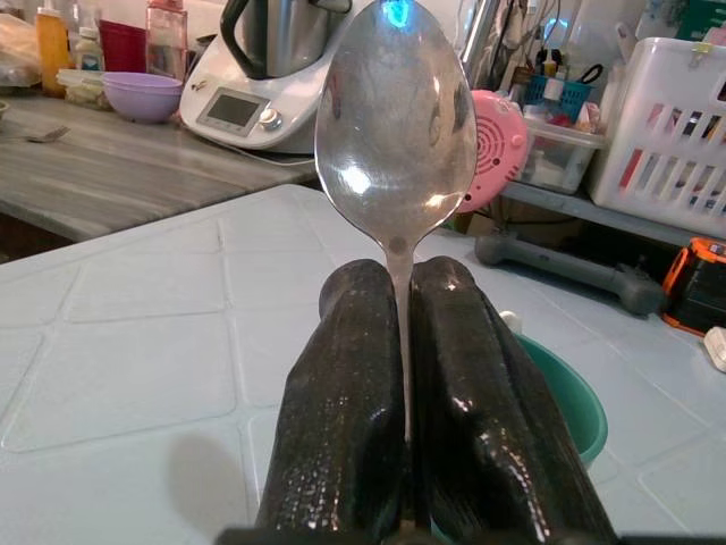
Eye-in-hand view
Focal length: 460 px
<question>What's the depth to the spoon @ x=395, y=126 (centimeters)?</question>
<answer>Depth: 11.1 cm.</answer>
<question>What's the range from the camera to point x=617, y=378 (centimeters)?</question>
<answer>Around 37.0 cm.</answer>
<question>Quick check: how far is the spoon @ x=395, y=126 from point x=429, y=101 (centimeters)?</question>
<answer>Straight line: 1.0 cm.</answer>
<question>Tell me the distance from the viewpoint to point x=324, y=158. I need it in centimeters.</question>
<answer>Close to 11.7 cm.</answer>
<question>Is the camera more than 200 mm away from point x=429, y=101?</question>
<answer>no</answer>
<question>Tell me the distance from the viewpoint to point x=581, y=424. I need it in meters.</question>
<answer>It's about 0.159 m away.</answer>
